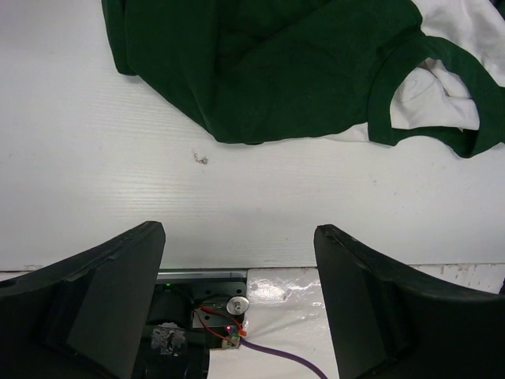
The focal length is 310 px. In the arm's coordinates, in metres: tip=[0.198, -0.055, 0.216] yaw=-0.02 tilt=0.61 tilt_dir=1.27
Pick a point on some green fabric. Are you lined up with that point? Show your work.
Green fabric: at (260, 71)
Spot straight below the gripper: (209, 155)
Error right in the picture ~ 0.044 m
Error up in the picture ~ 0.085 m
Picture right, in the arm's axes = (cos(yaw), sin(yaw)) = (cos(-0.02), sin(-0.02)) = (1.000, -0.020)
Picture up, in the arm's axes = (-sin(yaw), cos(yaw)) = (0.020, 1.000)
Move = error right * picture right + error up * picture up = 0.044 * (1.000, -0.020) + 0.085 * (0.020, 1.000) = (0.046, 0.084) m
Target = tip + move = (0.198, -0.055) + (0.046, 0.084) = (0.244, 0.029) m
Length of the move = sqrt(0.046**2 + 0.084**2) = 0.096 m
Lined up (within 0.02 m)? 0.096 >= 0.02, so no
